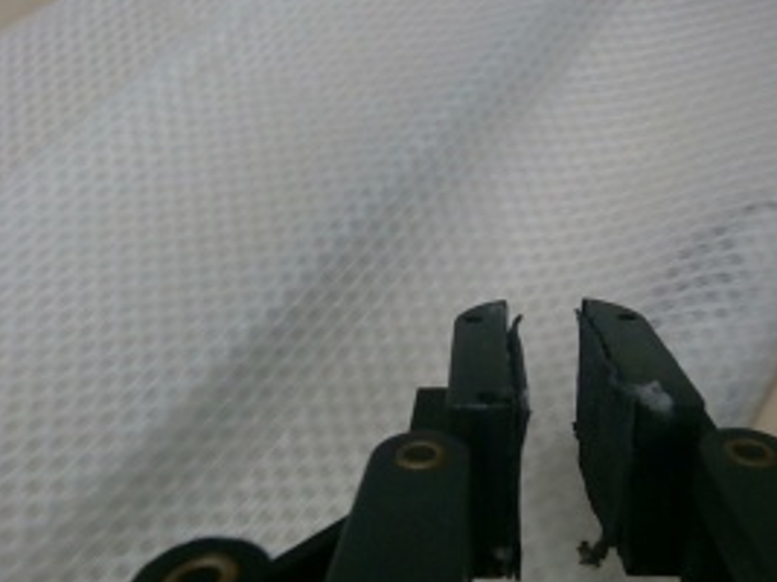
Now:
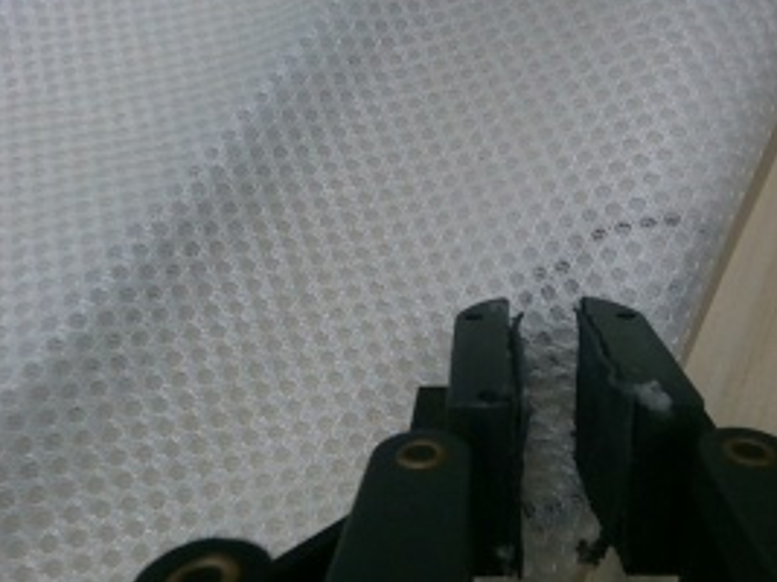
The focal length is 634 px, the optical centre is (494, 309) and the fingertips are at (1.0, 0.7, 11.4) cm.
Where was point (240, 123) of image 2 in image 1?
[440, 120]
